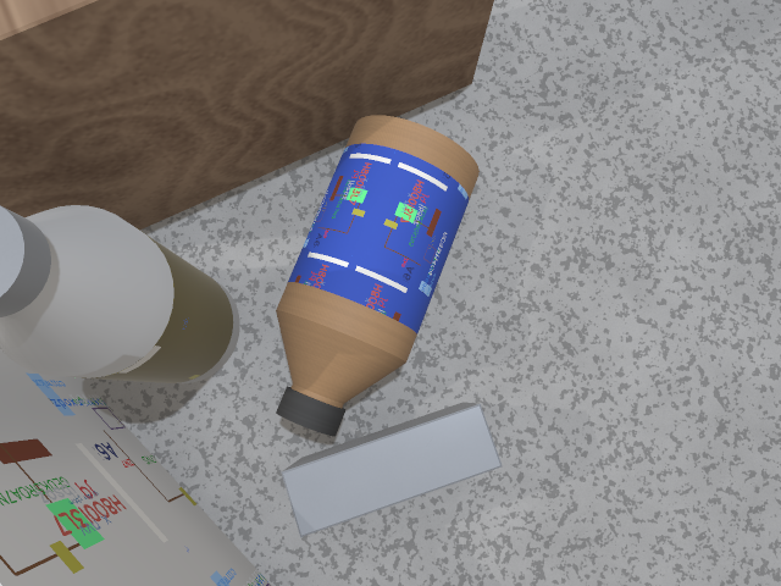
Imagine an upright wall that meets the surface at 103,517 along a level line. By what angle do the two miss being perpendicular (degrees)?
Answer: 90
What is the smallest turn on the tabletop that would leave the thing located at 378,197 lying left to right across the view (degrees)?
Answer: 69
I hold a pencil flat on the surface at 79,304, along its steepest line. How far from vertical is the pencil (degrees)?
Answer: 26
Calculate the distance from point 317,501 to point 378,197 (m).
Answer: 0.132
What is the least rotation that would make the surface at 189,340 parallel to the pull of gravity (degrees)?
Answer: 0
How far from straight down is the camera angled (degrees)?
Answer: 9
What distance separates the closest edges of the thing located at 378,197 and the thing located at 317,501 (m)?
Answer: 0.006
